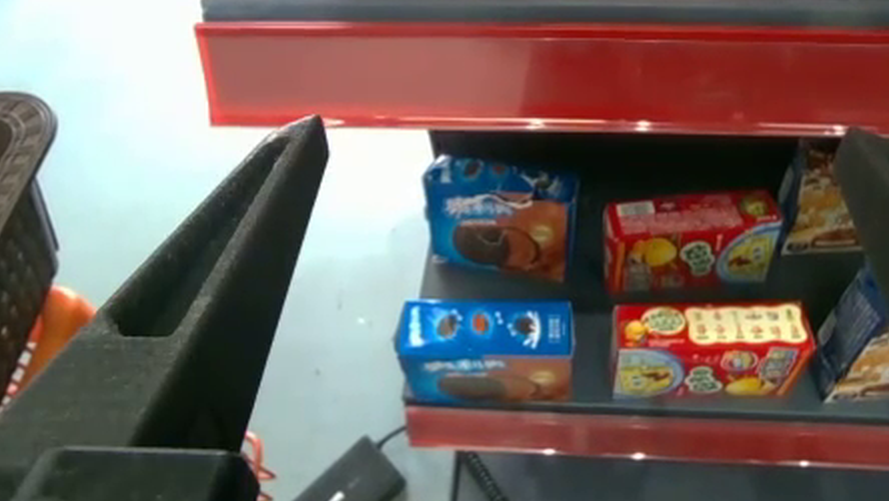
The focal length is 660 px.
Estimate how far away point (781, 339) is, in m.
0.49
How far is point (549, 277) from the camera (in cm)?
63.7
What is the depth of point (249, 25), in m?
0.24
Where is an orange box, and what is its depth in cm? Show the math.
Position in the image: (691, 347)
Endpoints: (615, 349), (813, 349)
Span in the image = 813 - 615 = 198 px
Real span: about 15.0 cm
Depth = focal length * real span / span in the image = 660 * 15.0 / 198 = 50.0 cm
